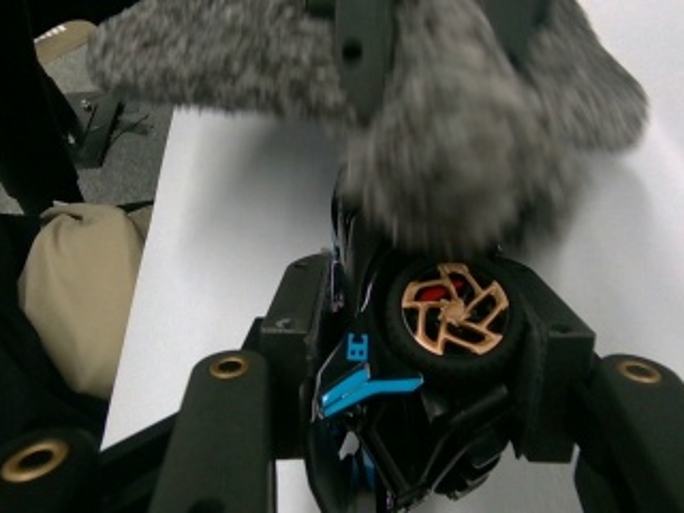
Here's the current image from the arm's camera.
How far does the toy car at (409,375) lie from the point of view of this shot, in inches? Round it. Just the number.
3
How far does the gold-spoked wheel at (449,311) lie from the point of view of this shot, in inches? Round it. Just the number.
3
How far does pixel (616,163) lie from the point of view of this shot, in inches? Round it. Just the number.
7
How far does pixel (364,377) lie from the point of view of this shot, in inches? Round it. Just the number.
3
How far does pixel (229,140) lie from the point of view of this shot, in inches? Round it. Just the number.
8
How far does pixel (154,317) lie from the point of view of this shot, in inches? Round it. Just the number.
6
